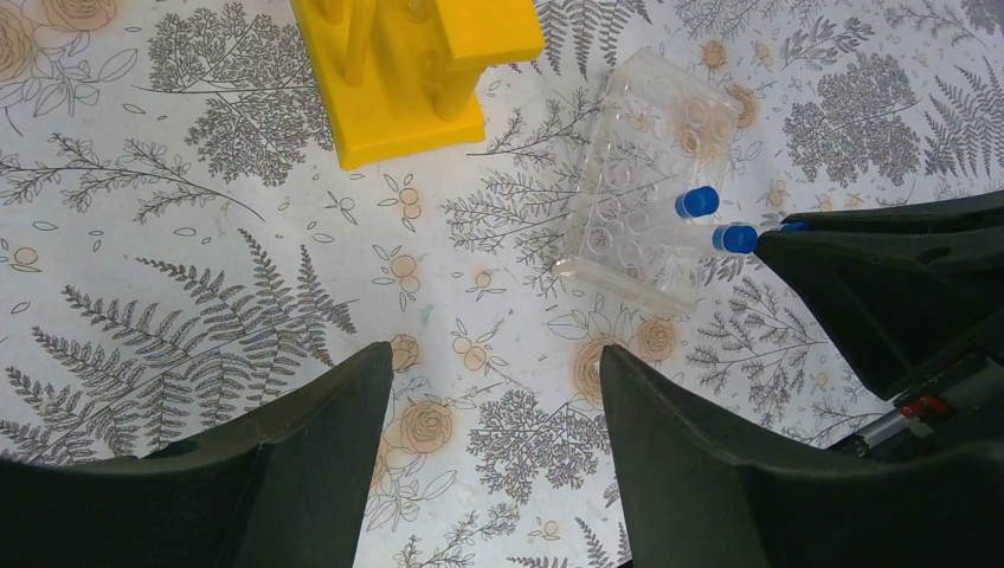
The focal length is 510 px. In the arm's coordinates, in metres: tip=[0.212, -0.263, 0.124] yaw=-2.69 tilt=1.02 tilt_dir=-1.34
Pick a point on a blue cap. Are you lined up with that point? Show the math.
Blue cap: at (699, 201)
Going straight down, the gripper lands at: (419, 349)
Error right in the picture ≈ 0.103 m
Error up in the picture ≈ 0.065 m
Picture right, in the arm's axes = (cos(yaw), sin(yaw)) = (cos(-2.69), sin(-2.69)) = (-0.900, -0.436)
Picture up, in the arm's axes = (-sin(yaw), cos(yaw)) = (0.436, -0.900)
Move = error right × picture right + error up × picture up = 0.103 × (-0.900, -0.436) + 0.065 × (0.436, -0.900) = (-0.064, -0.103) m
New position = tip + move = (0.212, -0.263) + (-0.064, -0.103) = (0.148, -0.366) m
Distance to move = √((-0.064)² + (-0.103)²) = 0.121 m
Lined up (within 0.02 m)? 0.121 ≥ 0.02, so no
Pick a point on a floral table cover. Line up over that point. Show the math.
Floral table cover: at (214, 260)
Going straight down, the gripper lands at: (419, 349)
Error right in the picture ≈ -0.096 m
Error up in the picture ≈ 0.041 m
Picture right, in the arm's axes = (cos(yaw), sin(yaw)) = (cos(-2.69), sin(-2.69)) = (-0.900, -0.436)
Picture up, in the arm's axes = (-sin(yaw), cos(yaw)) = (0.436, -0.900)
Move = error right × picture right + error up × picture up = -0.096 × (-0.900, -0.436) + 0.041 × (0.436, -0.900) = (0.104, 0.005) m
New position = tip + move = (0.212, -0.263) + (0.104, 0.005) = (0.316, -0.258) m
Distance to move = √(0.104² + 0.005²) = 0.104 m
Already lined up (within 0.02 m)? 0.104 ≥ 0.02, so no
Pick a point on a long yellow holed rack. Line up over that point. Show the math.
Long yellow holed rack: at (403, 58)
Going straight down, the gripper lands at: (419, 349)
Error right in the picture ≈ -0.016 m
Error up in the picture ≈ 0.147 m
Picture right, in the arm's axes = (cos(yaw), sin(yaw)) = (cos(-2.69), sin(-2.69)) = (-0.900, -0.436)
Picture up, in the arm's axes = (-sin(yaw), cos(yaw)) = (0.436, -0.900)
Move = error right × picture right + error up × picture up = -0.016 × (-0.900, -0.436) + 0.147 × (0.436, -0.900) = (0.078, -0.125) m
New position = tip + move = (0.212, -0.263) + (0.078, -0.125) = (0.290, -0.388) m
Distance to move = √(0.078² + (-0.125)²) = 0.147 m
Already lined up (within 0.02 m)? 0.147 ≥ 0.02, so no
